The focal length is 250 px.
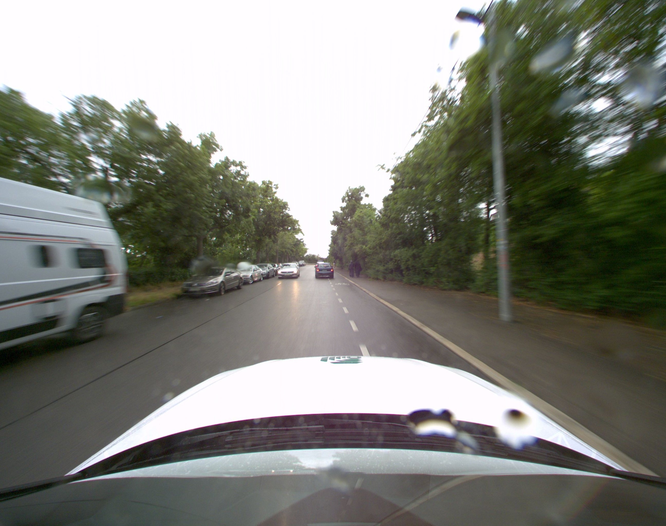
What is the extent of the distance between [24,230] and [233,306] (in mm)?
5264

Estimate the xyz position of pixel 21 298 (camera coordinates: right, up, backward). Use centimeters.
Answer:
(-512, -58, -403)

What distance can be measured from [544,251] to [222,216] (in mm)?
19216

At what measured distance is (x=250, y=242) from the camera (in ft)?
97.8

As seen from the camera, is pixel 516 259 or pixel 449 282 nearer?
pixel 516 259

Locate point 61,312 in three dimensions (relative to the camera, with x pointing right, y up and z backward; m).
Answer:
(-5.10, -0.94, -4.60)

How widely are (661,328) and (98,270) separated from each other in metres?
9.21

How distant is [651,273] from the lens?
5.57 metres

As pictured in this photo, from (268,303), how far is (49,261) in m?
5.66

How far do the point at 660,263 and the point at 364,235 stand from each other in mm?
19389

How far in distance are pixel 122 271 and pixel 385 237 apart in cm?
1699

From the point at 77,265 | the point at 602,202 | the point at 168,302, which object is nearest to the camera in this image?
the point at 77,265

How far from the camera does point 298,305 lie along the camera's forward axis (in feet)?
29.0

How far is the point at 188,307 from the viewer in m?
8.89

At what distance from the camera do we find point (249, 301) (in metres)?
9.87

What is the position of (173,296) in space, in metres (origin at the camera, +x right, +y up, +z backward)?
(-7.59, -1.58, -11.49)

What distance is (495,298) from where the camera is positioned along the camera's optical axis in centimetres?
948

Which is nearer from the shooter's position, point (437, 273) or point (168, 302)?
point (168, 302)

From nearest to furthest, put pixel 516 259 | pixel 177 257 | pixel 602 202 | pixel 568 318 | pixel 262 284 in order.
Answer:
pixel 602 202, pixel 568 318, pixel 516 259, pixel 262 284, pixel 177 257

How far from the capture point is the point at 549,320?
5802 millimetres

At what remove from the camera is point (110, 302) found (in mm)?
5744

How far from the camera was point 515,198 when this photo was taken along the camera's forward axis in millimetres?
6646

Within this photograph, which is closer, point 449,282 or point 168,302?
point 168,302
